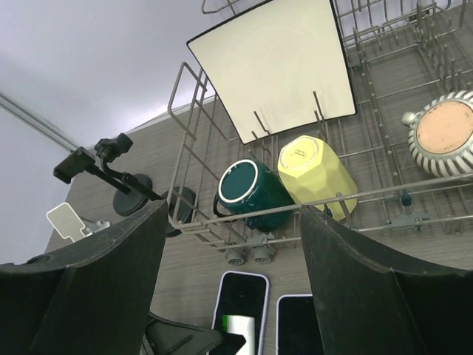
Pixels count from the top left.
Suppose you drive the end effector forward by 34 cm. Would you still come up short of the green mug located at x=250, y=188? No.
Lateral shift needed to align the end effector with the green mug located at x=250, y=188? It comes to 1.9 cm to the right.
